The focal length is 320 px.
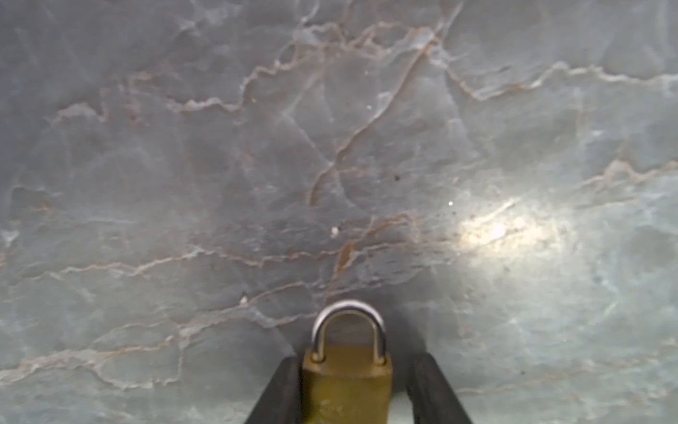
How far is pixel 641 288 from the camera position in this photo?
84mm

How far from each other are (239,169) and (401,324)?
60 mm

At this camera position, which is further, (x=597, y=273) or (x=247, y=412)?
(x=247, y=412)

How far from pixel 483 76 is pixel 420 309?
0.059 metres

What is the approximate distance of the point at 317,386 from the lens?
0.091m

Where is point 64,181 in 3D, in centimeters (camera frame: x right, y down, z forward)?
(-7.3, -0.8, 8.9)

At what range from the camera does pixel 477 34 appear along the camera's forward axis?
0.068 meters

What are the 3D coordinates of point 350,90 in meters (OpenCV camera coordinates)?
(0.003, -0.027, 0.074)

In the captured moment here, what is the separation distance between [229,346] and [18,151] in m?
0.075

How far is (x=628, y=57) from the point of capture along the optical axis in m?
0.066

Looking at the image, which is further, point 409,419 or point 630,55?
point 409,419

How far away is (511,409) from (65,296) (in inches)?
5.47

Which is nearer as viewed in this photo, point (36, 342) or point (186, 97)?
point (186, 97)

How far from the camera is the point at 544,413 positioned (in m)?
0.100

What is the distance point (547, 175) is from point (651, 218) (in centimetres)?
2.9

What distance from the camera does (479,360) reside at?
9.6 centimetres

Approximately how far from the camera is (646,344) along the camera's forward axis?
89 millimetres

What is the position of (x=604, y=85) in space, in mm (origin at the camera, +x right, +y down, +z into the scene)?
(60, -27, 69)

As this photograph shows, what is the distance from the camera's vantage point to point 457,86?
7.2 centimetres

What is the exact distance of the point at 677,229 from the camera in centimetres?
7.8

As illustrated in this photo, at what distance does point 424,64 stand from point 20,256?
123 millimetres
